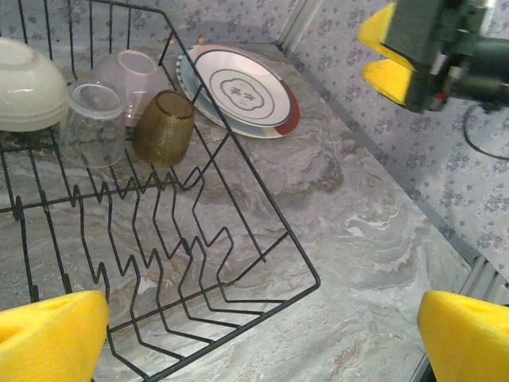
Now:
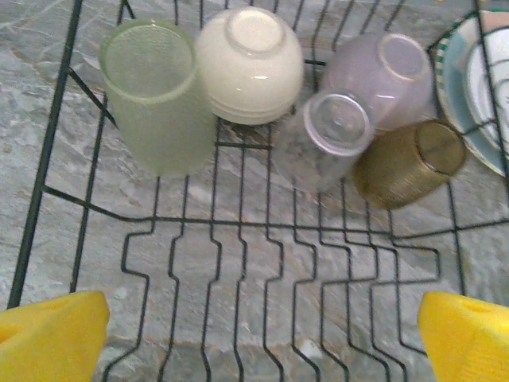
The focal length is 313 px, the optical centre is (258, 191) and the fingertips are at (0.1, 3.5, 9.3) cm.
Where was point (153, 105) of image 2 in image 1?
out of view
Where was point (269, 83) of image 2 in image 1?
[34, 92]
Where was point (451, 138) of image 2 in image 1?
[179, 98]
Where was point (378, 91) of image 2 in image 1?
[127, 87]
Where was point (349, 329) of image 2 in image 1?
[170, 258]
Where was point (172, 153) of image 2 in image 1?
out of view
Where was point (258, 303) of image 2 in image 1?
[85, 265]
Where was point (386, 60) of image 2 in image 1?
[125, 64]
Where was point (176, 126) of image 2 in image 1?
out of view
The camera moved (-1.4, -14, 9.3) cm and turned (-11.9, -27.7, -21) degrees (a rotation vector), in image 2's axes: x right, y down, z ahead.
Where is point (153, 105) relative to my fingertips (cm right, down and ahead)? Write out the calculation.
In image 1: out of view, so can't triangulate
Depth ≈ 18.4 cm
Right of the camera = (x − centre x) × depth ÷ focal length = (153 − 258) × 18.4 ÷ 313 = -6.2 cm
Down from the camera = (y − centre y) × depth ÷ focal length = (105 − 191) × 18.4 ÷ 313 = -5.1 cm
Offset = (right, down, depth) − fingertips = (-6.2, -5.1, 18.4) − (0.1, 3.5, 9.3) = (-6.3, -8.6, 9.1) cm
If I closed now, would that point be between the fingertips? no
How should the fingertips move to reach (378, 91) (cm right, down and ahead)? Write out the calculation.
In image 1: (127, 87)
Lens distortion: small
With the camera's turn undone = (127, 87) rotated by (11.9, 27.7, 21) degrees = (338, 1)
Parallax in y = 1 − 91 = -90 px
Pixels from centre = 1 − 191 = -190 px
Depth = (focal length × move down − pixels from centre × move ahead) ÷ parallax = (313 × (-14) − (-190) × 9.3) ÷ (-90) = (-4382 − (-1767)) ÷ (-90) = -2615 ÷ (-90) = 29.1 cm
Right of the camera ≈ 11.2 cm
Down from the camera ≈ -9.4 cm
Offset = (right, down, depth) − fingertips = (11.2, -9.4, 29.1) − (0.1, 3.5, 9.3) = (11.1, -12.9, 19.8) cm
If I closed now, would that point be between the fingertips? no
